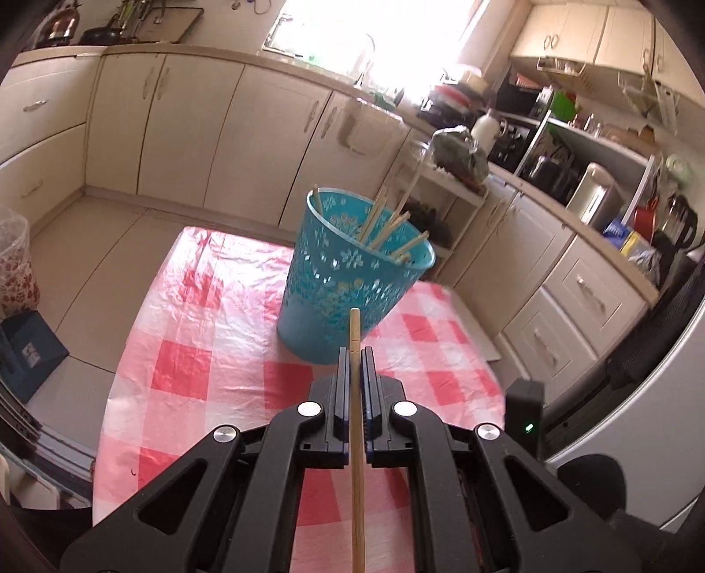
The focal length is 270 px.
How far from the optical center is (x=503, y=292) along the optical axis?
89.2 centimetres

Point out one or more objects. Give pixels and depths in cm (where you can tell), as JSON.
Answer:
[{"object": "blue basket", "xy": [347, 287], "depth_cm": 22.3}, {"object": "red-and-white checked tablecloth", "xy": [198, 375], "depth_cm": 21.5}, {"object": "chopstick", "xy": [354, 396]}]

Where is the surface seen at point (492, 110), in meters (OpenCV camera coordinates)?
(0.720, -0.891, 1.022)

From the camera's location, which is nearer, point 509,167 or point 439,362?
point 439,362

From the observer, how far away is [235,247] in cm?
38.0

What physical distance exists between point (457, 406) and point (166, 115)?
1315 millimetres

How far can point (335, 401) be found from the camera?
0.276 ft

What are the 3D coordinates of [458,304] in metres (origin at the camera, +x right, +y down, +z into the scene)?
(0.408, 0.068, 0.968)

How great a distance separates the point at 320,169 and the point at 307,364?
971mm

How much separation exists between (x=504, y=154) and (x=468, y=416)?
1.33 metres

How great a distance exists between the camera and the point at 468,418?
0.31 metres

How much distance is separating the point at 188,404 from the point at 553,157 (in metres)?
1.68

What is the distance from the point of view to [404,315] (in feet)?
1.44

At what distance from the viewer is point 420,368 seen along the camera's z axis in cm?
35.8

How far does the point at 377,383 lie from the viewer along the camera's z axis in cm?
9.6

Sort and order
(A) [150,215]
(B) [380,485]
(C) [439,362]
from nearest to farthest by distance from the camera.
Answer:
(B) [380,485], (C) [439,362], (A) [150,215]

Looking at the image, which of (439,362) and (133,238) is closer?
(439,362)

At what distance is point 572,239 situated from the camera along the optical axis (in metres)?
0.65
